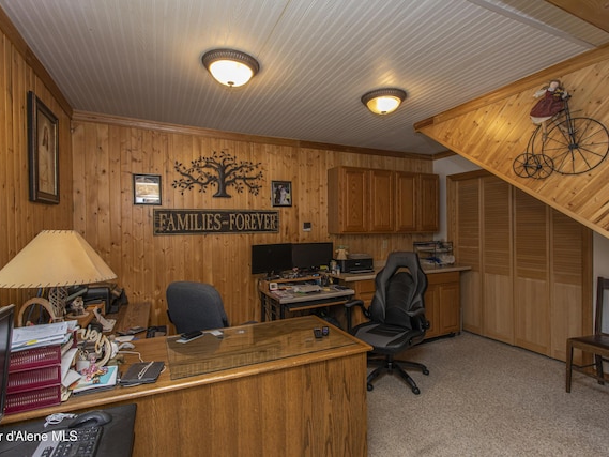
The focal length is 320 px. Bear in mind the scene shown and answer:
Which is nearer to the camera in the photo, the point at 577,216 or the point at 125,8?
the point at 125,8

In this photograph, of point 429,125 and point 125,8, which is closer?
point 125,8

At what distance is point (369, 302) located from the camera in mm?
3768

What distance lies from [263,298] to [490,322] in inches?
115

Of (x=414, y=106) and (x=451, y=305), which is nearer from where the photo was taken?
(x=414, y=106)

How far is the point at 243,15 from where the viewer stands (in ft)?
5.71

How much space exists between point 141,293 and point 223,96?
2.16 m

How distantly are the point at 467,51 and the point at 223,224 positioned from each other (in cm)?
280

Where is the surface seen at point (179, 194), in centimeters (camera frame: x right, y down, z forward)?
(-136, -37, 354)

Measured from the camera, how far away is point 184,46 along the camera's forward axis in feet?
6.63

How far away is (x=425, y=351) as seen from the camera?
3771 millimetres

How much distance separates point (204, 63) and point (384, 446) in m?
2.82

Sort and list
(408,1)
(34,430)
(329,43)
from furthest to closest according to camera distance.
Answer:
(329,43) → (408,1) → (34,430)

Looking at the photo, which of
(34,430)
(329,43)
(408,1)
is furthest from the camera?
(329,43)

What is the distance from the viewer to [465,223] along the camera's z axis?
4.51 m

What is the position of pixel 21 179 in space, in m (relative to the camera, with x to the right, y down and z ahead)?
(-1.68, -0.29, 1.95)

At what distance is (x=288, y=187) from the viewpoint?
4.10 meters

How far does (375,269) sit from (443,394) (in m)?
1.77

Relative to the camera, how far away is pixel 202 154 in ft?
12.0

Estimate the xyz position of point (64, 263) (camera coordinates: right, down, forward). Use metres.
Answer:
(-1.11, 0.16, 1.52)

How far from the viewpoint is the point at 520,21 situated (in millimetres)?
1793

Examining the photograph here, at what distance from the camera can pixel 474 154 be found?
2858mm

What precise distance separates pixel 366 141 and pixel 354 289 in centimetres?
195
